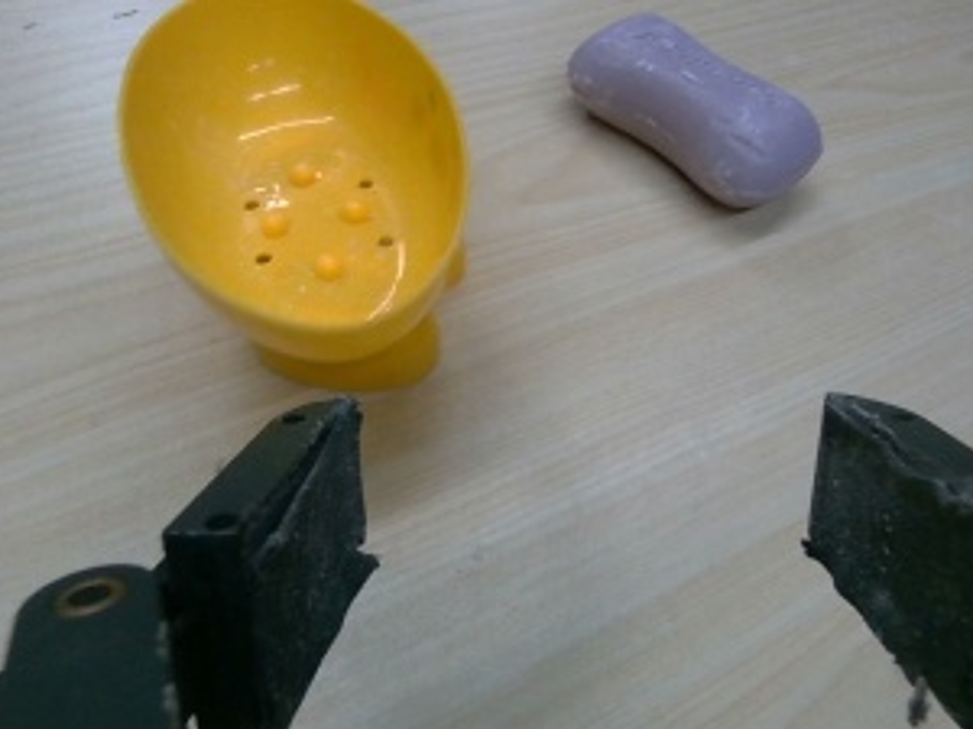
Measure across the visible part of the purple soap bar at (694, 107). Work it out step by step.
True size ≈ 3.7 cm
Edge pixels: (662, 154), (725, 63)
Size in pixels = √((725 − 662)² + (154 − 63)²) = 111 px
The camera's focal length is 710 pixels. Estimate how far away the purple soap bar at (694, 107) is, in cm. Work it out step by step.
Depth = focal length × true size / size in pixels = 710 × 3.7 / 111 = 23.7 cm
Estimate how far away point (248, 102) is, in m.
0.20
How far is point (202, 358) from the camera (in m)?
0.19
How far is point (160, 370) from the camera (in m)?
0.18
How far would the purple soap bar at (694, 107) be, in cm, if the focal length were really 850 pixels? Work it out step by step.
Depth = focal length × true size / size in pixels = 850 × 3.7 / 111 = 28.3 cm
